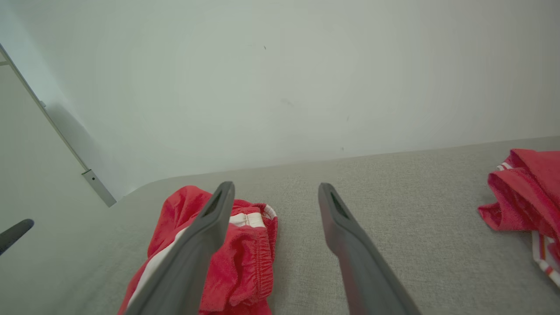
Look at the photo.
Determine whether pixel x=358, y=300 is positioned at a distance of less than 0.09 m from the camera.
yes
i need the depth for pixel x=206, y=180
Use a full sentence.
The image puts pixel x=206, y=180 at a depth of 0.499 m.
Is pixel x=158, y=120 nearer to the camera than pixel x=432, y=204, or the other way round? Use a full sentence.
Out of pixel x=432, y=204 and pixel x=158, y=120, closest to the camera is pixel x=432, y=204.
What distance separates pixel x=74, y=222 from the camera? Use a full sentence.
The depth of pixel x=74, y=222 is 0.902 m.
Tell me the distance between the camera and pixel x=505, y=81. Use a full sentence.
The z-distance from the camera to pixel x=505, y=81 is 0.438 m.
